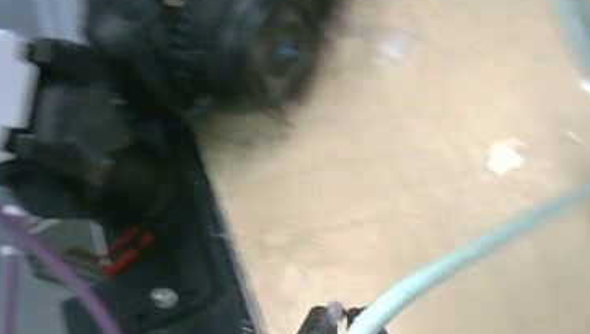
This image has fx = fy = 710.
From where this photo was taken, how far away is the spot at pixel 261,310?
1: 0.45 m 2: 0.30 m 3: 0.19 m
1
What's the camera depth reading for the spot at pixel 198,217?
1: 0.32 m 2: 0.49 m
2
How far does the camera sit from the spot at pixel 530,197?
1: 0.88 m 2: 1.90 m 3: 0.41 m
3
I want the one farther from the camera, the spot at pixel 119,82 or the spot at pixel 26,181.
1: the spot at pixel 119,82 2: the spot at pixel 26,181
1
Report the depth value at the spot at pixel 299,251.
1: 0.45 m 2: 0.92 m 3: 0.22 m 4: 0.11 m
1
